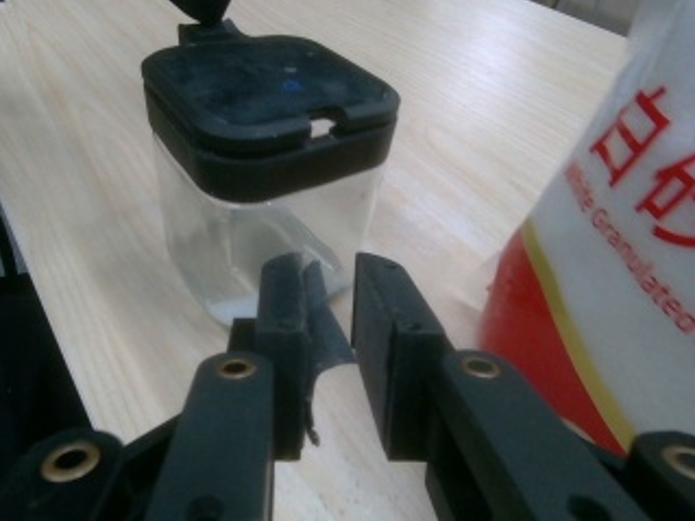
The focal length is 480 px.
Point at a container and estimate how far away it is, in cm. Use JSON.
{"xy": [271, 116], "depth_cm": 14.2}
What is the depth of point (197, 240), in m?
0.175
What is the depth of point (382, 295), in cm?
8.2
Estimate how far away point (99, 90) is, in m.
0.325
